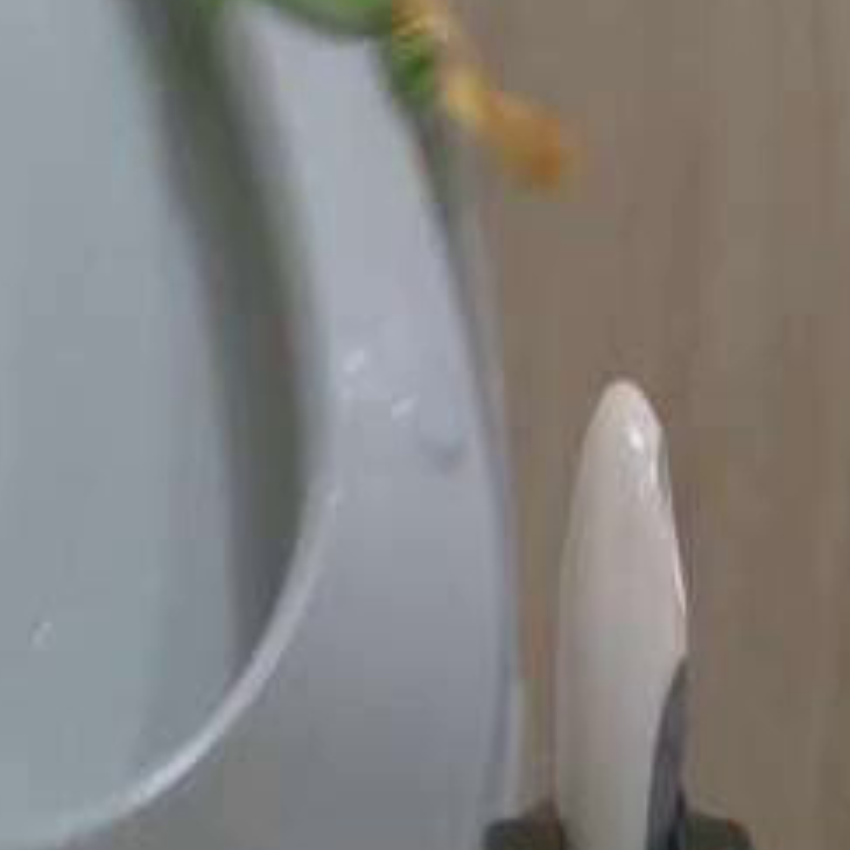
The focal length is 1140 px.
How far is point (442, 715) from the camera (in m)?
0.41
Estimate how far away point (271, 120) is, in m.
0.41
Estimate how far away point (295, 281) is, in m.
0.40
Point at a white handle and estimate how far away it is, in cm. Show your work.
Position in the image: (620, 659)
Edge pixels: (556, 682), (682, 685)
Apparent size = √((682 − 556)² + (685 − 682)²) = 126 px
Real size ≈ 2.2 cm
Distance from the camera = focal length × real size / apparent size = 1140 × 2.2 / 126 = 19.9 cm
